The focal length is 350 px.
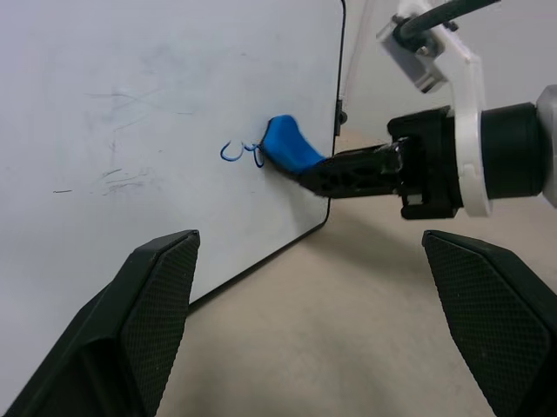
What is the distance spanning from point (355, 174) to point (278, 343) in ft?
0.35

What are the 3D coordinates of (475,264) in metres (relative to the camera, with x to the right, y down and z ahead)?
(0.045, 0.013, 0.078)

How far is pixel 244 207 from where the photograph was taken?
0.701 ft

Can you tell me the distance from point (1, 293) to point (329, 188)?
0.574 ft

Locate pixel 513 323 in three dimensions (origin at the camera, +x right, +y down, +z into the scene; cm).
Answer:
(4.6, 2.2, 6.6)

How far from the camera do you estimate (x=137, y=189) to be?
0.15 meters

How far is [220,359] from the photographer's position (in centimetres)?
17.7

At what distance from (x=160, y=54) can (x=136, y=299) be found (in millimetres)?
116

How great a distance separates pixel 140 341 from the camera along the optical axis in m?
0.07

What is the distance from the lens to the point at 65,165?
122 millimetres

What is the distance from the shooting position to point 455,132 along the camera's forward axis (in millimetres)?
164

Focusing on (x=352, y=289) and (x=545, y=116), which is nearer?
(x=545, y=116)

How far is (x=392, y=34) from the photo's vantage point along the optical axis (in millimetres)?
173

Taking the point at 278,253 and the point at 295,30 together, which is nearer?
the point at 295,30

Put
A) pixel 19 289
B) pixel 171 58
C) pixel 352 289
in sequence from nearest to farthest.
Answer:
pixel 19 289 → pixel 171 58 → pixel 352 289

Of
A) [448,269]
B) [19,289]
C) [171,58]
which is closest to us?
[448,269]

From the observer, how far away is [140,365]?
0.06 m

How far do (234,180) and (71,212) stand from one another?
0.300 feet

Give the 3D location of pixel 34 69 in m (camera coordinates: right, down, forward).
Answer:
(-0.078, -0.045, 0.108)

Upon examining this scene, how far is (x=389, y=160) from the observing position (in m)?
0.18

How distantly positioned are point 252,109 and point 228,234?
2.97 inches

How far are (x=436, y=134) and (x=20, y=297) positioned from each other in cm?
19.2

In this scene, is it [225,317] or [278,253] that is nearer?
[225,317]
